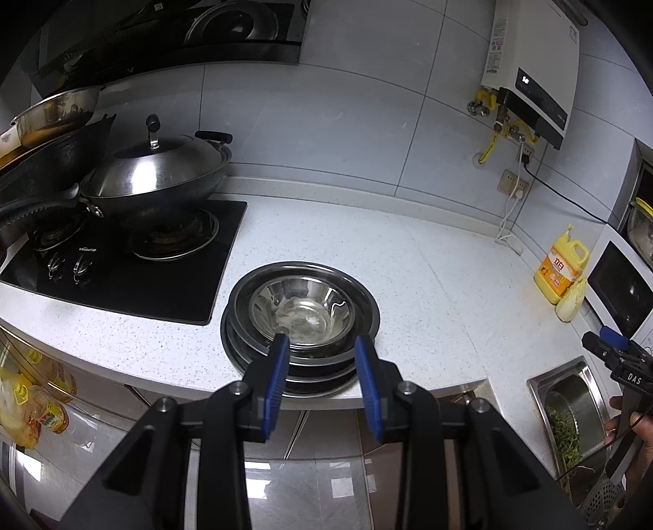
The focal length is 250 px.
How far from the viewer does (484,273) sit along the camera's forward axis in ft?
1.88

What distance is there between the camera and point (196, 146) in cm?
36.3

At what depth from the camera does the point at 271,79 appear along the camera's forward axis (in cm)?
46.4

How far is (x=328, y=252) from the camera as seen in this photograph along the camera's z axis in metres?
0.50

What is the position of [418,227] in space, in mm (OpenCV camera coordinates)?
(281, -138, 694)

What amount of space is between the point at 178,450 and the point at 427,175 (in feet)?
2.59

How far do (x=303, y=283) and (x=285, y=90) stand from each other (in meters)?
0.49

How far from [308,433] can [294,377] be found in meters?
0.83

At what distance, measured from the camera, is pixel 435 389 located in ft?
0.98

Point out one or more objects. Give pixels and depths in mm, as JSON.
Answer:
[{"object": "steel bowl", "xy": [302, 312], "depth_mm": 332}, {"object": "black gas stove", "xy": [123, 261], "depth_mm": 362}, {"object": "lidded wok", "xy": [155, 179], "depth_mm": 295}]

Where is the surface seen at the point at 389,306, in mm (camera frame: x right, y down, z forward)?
(112, 55, 412)

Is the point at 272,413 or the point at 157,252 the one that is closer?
the point at 272,413

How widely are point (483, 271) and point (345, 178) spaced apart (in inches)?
18.06

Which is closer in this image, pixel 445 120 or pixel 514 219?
pixel 445 120

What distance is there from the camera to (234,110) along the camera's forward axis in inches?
19.85

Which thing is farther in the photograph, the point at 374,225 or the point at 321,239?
the point at 374,225

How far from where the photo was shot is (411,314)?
15.94 inches

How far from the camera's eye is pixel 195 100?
464 millimetres
